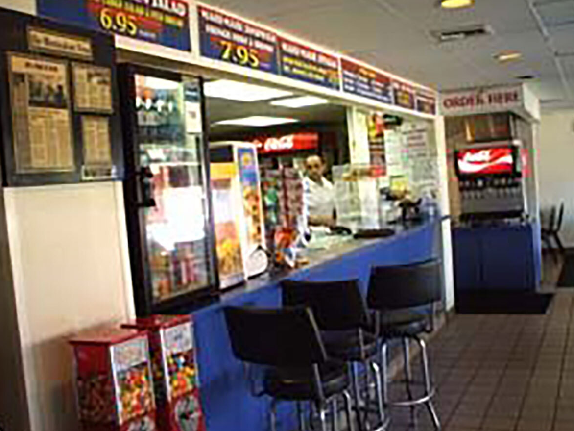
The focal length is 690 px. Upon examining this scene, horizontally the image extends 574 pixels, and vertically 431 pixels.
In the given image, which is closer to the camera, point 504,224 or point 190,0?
point 190,0

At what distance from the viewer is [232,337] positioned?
9.39 ft

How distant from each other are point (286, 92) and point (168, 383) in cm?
253

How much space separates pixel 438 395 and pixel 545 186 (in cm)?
889

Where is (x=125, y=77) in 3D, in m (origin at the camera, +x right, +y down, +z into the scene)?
(-0.59, -0.50, 2.52)

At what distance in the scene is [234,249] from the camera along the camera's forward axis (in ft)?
11.1

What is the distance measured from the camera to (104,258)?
2457mm

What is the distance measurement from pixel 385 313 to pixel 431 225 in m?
2.77

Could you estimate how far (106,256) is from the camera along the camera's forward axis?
2.47m

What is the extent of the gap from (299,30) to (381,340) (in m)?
1.84

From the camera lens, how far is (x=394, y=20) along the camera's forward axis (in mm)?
3740

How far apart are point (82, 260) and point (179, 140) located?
2.40 ft

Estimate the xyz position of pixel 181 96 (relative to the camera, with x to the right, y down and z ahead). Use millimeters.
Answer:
(-437, -491, 2859)

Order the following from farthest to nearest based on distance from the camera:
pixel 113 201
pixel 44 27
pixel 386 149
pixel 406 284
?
pixel 386 149 > pixel 406 284 > pixel 113 201 > pixel 44 27

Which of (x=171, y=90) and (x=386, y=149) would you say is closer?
(x=171, y=90)

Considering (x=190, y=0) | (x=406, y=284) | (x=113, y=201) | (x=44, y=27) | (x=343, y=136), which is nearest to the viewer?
(x=44, y=27)

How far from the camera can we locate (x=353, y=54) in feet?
15.5

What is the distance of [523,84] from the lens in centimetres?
726

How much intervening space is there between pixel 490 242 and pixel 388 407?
456 cm

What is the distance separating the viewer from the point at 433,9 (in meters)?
3.55

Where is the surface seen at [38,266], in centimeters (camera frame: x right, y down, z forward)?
(-78, 16, 218)

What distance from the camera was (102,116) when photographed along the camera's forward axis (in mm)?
2326

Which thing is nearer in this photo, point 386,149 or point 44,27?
point 44,27
